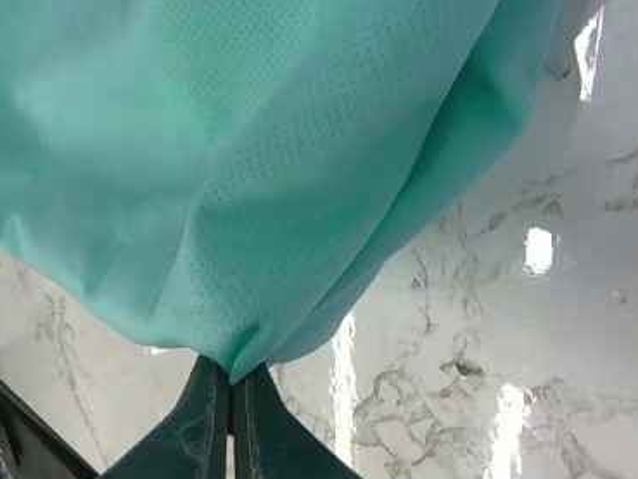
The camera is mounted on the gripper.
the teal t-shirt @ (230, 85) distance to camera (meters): 0.17
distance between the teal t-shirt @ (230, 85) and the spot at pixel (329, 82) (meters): 0.05
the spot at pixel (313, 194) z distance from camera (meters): 0.13
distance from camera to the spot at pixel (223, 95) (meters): 0.18
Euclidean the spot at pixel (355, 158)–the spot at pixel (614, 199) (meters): 0.05
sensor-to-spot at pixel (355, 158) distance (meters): 0.13
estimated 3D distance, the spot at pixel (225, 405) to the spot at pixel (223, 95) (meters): 0.09
